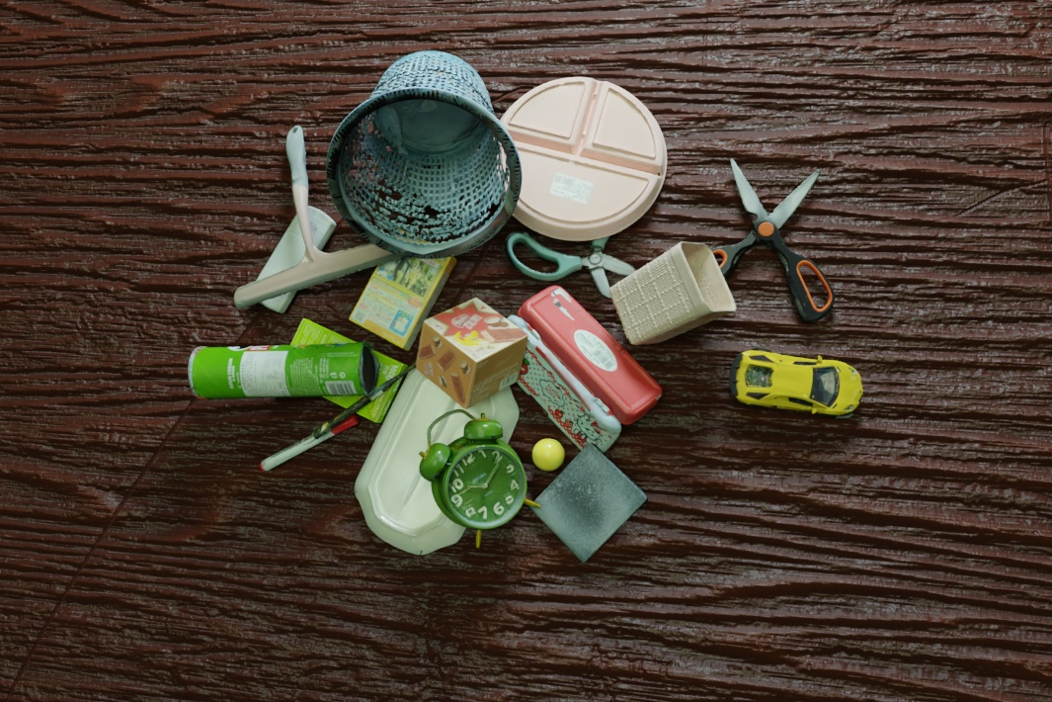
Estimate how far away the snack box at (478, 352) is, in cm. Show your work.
Edges: (426, 319), (508, 386)
Actual span ≈ 12.9 cm
Apparent span = sqrt((508 - 426)^2 + (386 - 319)^2) = 106 px
Focal length ≈ 910 px
Depth = focal length * actual span / apparent span = 910 * 12.9 / 106 = 110.7 cm
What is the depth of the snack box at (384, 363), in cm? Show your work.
Edges: (290, 343), (395, 393)
Actual span ≈ 15.4 cm
Apparent span = sqrt((395 - 290)^2 + (393 - 343)^2) = 116 px
Depth = focal length * actual span / apparent span = 910 * 15.4 / 116 = 120.8 cm
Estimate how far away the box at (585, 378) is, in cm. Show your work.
Edges: (521, 306), (632, 424)
Actual span ≈ 20.2 cm
Apparent span = sqrt((632 - 521)^2 + (424 - 306)^2) = 162 px
Depth = focal length * actual span / apparent span = 910 * 20.2 / 162 = 113.5 cm
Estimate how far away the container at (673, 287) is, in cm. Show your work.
Edges: (617, 313), (721, 271)
Actual span ≈ 13.3 cm
Apparent span = sqrt((721 - 617)^2 + (313 - 271)^2) = 112 px
Depth = focal length * actual span / apparent span = 910 * 13.3 / 112 = 108.1 cm
